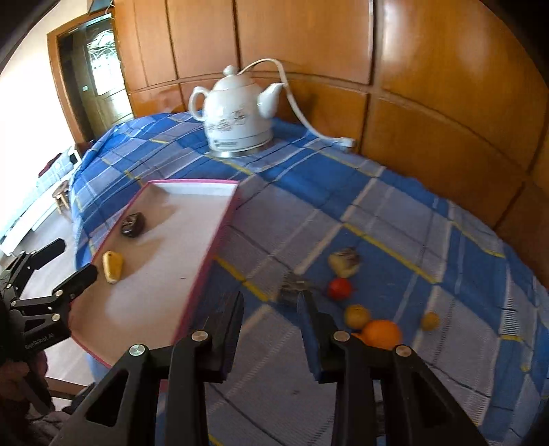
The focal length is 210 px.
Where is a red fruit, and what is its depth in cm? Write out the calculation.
Location: (339, 287)
Edges: (340, 277), (340, 300)
Size in pixels = 300 - 277 = 23 px
Real size ≈ 2.5 cm
Distance = focal length * real size / size in pixels = 210 * 2.5 / 23 = 22.8 cm
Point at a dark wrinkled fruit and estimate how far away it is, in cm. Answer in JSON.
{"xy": [132, 224], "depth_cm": 27.3}
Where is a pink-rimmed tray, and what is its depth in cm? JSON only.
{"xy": [219, 233], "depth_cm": 25.6}
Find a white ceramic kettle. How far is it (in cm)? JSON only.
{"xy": [236, 113], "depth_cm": 34.8}
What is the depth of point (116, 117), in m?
2.71
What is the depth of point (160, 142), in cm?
53.4
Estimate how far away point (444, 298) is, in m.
0.20
